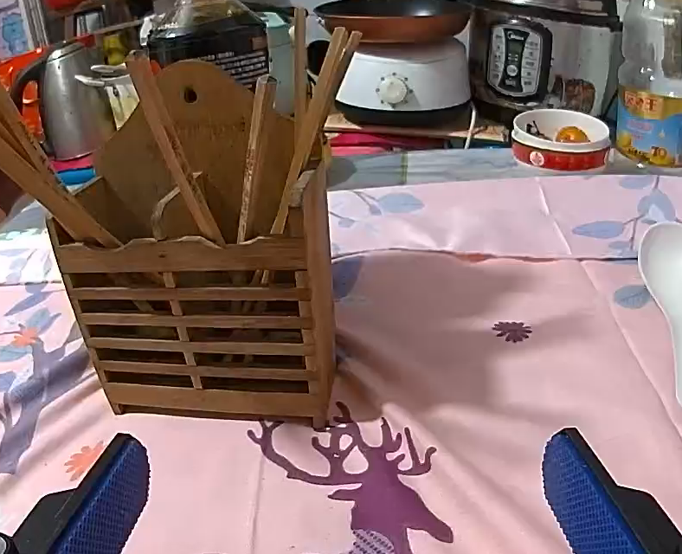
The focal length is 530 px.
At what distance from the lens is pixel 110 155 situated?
296 millimetres

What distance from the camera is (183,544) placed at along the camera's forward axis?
0.740 ft

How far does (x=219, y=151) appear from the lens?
289 mm

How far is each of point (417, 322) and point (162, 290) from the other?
177 millimetres

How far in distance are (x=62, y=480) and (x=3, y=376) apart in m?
0.133

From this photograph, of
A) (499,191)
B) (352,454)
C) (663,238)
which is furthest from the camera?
(499,191)

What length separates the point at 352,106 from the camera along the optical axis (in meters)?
0.802

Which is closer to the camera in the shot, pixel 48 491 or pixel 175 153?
pixel 175 153

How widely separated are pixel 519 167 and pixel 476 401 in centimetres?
36.0

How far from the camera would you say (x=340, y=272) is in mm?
424

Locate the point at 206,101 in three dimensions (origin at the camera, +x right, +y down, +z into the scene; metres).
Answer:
(-0.074, -0.097, 0.277)

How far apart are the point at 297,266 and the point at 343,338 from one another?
0.118 metres

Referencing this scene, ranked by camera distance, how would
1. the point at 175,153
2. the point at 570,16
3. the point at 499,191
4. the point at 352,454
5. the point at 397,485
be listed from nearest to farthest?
the point at 175,153 → the point at 397,485 → the point at 352,454 → the point at 499,191 → the point at 570,16

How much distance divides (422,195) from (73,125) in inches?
28.34

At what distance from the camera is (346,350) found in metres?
0.346

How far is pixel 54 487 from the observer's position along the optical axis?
0.255 metres

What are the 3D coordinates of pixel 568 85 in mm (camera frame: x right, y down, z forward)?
(346, -295, 728)

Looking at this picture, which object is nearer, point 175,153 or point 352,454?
point 175,153

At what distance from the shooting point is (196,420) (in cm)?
30.3

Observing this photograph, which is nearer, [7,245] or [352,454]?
[352,454]

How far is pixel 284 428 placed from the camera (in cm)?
29.5

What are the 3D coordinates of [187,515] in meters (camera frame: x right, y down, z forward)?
(-0.078, 0.119, 0.241)

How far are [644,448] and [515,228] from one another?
26.0 cm
